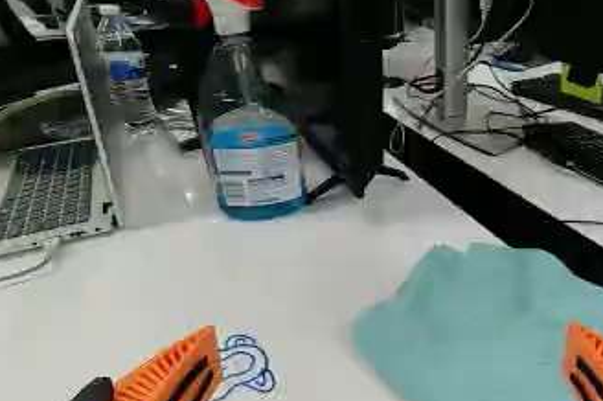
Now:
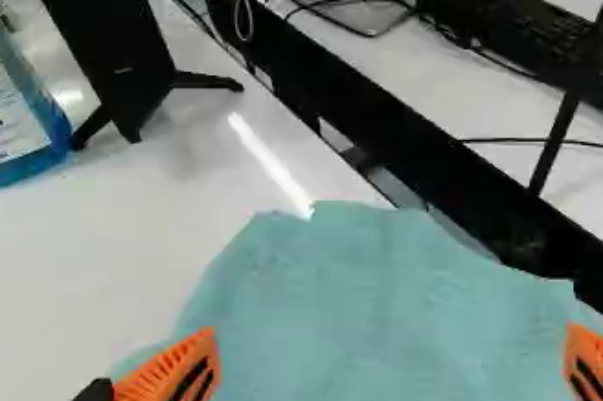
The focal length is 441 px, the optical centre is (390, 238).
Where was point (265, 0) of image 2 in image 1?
[417, 128]
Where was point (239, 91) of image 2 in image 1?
[406, 180]
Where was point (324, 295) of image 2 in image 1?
[485, 288]
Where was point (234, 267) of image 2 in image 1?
[430, 266]
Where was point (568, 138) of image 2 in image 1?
out of view
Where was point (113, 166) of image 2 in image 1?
[330, 215]
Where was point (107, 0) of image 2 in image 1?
[369, 118]
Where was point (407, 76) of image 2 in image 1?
[521, 180]
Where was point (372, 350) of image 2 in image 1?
[518, 319]
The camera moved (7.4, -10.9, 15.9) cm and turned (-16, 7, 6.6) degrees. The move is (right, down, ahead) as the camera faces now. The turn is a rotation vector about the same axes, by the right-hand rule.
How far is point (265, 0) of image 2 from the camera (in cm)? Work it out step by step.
Match in image 1: (417, 128)
Lens distortion: small
Without the rotation = (417, 128) rotated by (16, -7, -6.6) degrees = (341, -16)
Shift in x = 341 - 265 = 76 px
Pixels from centre = 341 - 390 = -49 px
Depth = (focal length * move right - pixels from centre * move ahead) / shift = (441 * 7.4 - (-49) * 15.9) / 76 = (3263.4 - (-779.1)) / 76 = 4042.5 / 76 = 53.2 cm
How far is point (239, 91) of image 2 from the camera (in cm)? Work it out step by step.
Match in image 1: (406, 180)
Lens distortion: small
Without the rotation = (406, 180) rotated by (16, -7, -6.6) degrees = (336, 48)
Shift in x = 336 - 239 = 97 px
Pixels from centre = 336 - 390 = -54 px
Depth = (focal length * move right - pixels from centre * move ahead) / shift = (441 * 7.4 - (-54) * 15.9) / 97 = (3263.4 - (-858.6)) / 97 = 4122 / 97 = 42.5 cm
